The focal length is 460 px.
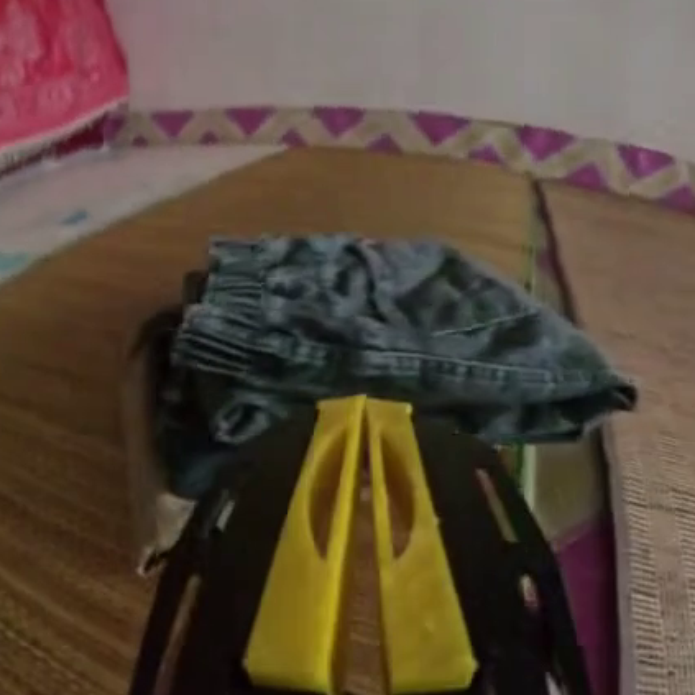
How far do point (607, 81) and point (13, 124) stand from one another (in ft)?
7.710

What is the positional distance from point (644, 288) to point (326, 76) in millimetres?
1442

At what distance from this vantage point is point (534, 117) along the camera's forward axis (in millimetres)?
1513

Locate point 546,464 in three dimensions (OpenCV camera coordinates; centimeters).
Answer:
(20.2, 11.6, 43.7)

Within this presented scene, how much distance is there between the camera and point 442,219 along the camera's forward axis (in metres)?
1.025

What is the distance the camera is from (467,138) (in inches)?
63.71

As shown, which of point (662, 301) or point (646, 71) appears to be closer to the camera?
point (662, 301)

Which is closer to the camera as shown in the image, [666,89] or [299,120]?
[666,89]

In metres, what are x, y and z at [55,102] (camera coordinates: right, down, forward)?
(-1.322, -1.133, 1.733)

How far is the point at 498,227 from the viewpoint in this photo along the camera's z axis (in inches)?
39.34

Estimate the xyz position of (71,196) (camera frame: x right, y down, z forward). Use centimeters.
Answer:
(-93.2, -52.7, 139.4)

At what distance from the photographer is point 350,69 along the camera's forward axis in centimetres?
163.5

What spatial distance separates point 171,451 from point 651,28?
75.18 inches

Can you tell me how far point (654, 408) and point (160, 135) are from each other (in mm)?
2231

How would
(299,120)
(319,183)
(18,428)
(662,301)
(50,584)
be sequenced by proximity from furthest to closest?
(299,120)
(319,183)
(662,301)
(18,428)
(50,584)

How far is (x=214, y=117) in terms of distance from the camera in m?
1.884

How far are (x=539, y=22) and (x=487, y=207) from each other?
882 mm

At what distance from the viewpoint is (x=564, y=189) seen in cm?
142.4

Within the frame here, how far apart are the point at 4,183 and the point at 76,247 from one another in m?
1.271

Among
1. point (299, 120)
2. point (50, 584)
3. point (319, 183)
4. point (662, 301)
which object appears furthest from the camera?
point (299, 120)

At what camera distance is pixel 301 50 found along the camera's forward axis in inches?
65.03

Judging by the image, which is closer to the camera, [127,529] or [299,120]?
[127,529]

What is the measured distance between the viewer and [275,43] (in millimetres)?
1669
